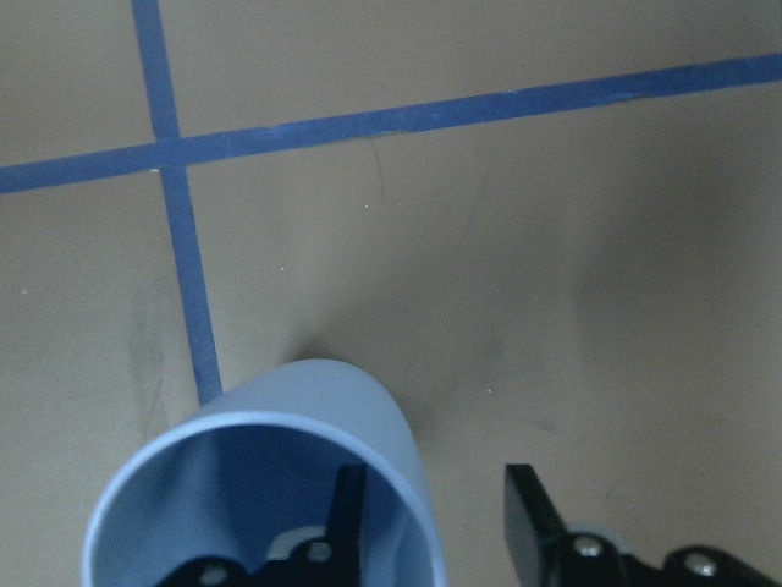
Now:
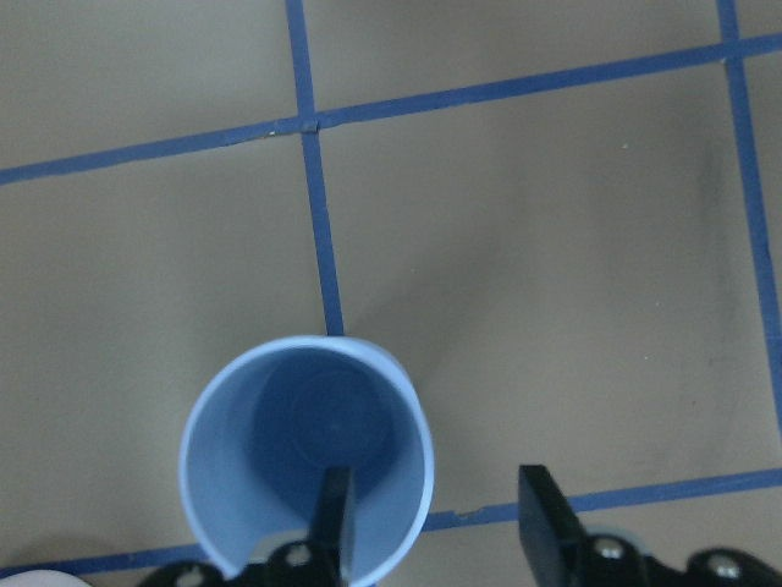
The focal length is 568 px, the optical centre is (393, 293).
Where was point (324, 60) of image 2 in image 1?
out of view
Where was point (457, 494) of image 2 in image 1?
out of view
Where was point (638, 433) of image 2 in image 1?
out of view
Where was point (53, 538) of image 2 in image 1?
out of view
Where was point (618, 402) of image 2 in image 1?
out of view
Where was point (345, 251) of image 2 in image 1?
out of view
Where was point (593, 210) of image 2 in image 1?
out of view
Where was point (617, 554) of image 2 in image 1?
on the gripper
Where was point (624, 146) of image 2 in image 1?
[26, 289]
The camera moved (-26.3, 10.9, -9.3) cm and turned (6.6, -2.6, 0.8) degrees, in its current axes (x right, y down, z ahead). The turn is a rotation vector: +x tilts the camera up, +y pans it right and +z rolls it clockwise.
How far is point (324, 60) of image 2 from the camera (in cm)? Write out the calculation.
Same point in image 1: out of view, so can't triangulate
Estimated depth ≈ 33.0 cm
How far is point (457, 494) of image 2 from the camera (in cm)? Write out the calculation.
Same point in image 1: out of view, so can't triangulate
Estimated depth ≈ 32.5 cm
